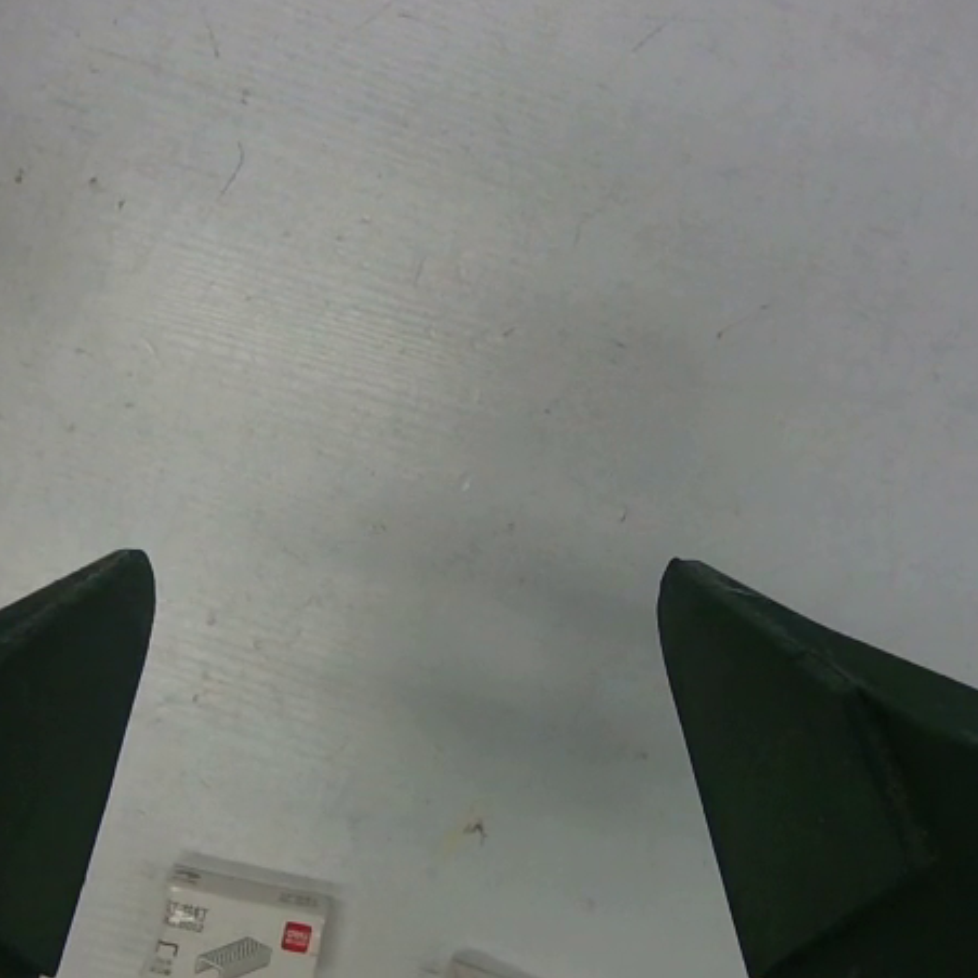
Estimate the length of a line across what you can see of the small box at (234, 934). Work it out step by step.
Actual size ≈ 5.0 cm
Edges: (162, 919), (319, 953)
Size in pixels = √((319 - 162)² + (953 - 919)²) = 161 px
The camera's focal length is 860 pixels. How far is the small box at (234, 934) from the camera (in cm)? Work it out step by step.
Distance = focal length · actual size / size in pixels = 860 · 5.0 / 161 = 26.7 cm
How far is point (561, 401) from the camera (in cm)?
28.2
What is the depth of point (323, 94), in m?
0.278
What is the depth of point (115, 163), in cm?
27.5
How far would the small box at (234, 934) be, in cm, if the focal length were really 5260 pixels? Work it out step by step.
Distance = focal length · actual size / size in pixels = 5260 · 5.0 / 161 = 163.4 cm
